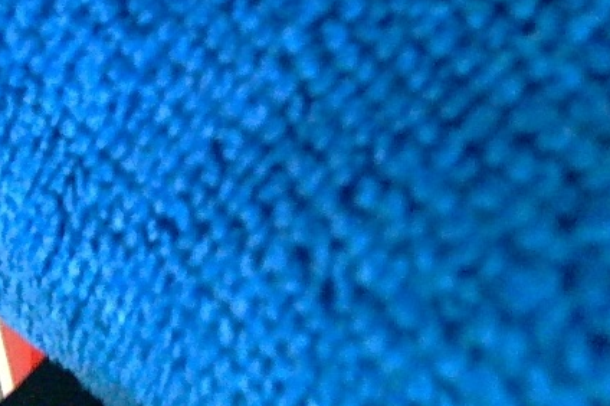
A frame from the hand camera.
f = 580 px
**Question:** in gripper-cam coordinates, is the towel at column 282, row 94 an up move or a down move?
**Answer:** up

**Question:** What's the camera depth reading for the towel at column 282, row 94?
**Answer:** 5 centimetres

